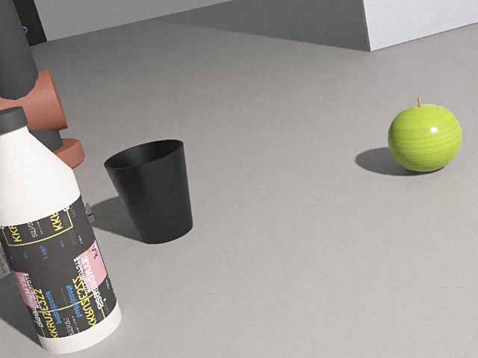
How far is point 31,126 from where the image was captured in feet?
3.209

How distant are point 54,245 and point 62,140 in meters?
0.667

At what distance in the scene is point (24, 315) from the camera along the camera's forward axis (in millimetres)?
552

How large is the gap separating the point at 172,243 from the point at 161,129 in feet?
1.775

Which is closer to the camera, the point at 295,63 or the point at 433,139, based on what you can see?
the point at 433,139

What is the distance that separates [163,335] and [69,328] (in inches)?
2.91

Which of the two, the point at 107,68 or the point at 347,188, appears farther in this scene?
the point at 107,68

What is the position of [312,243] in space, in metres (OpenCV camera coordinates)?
(0.069, 0.060, 0.556)

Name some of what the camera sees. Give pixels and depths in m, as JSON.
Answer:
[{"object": "cup", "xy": [154, 189], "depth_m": 0.606}]

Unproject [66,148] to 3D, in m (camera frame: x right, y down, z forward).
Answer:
(-0.293, -0.053, 1.013)

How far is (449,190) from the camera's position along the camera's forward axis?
1.956 feet

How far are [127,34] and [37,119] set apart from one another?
319.4 centimetres

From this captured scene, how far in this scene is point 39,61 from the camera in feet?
11.618

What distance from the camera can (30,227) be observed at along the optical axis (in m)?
0.438

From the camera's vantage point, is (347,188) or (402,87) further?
(402,87)

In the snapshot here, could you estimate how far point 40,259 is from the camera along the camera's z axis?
44.7 centimetres

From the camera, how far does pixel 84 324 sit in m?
0.470

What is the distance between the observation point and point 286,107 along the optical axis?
3.542 feet
